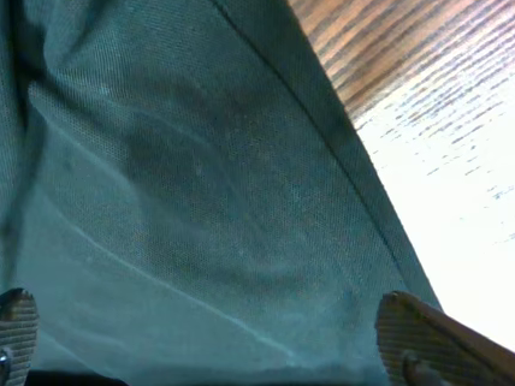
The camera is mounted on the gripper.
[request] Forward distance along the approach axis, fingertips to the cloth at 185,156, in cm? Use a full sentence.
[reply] Along where the gripper points, the separation between its tips and the cloth at 185,156 is 5.7 centimetres.
